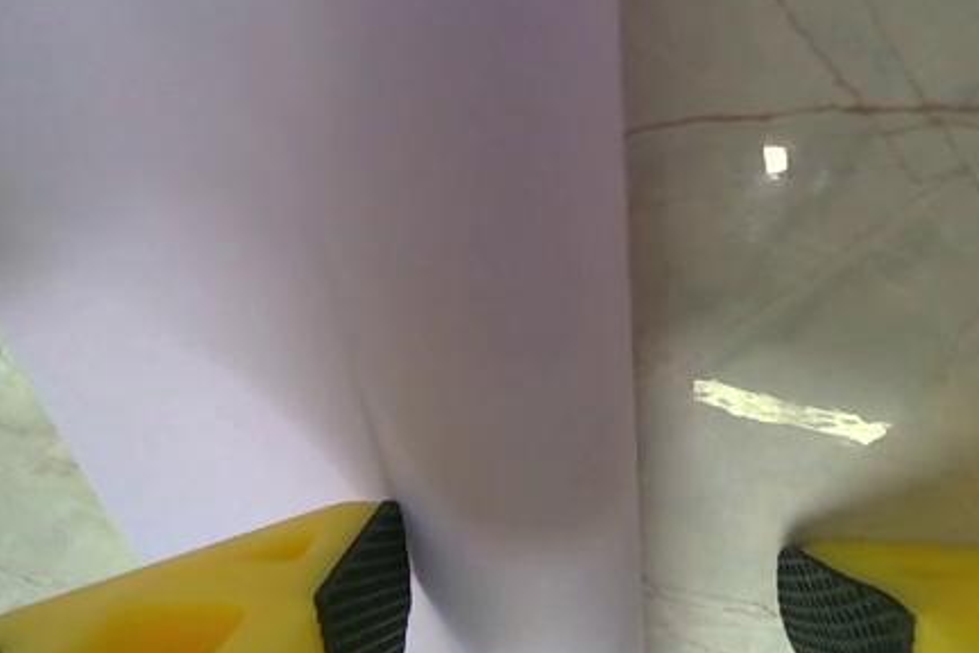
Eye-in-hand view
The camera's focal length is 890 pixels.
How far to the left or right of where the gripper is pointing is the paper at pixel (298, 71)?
1.0 inches left
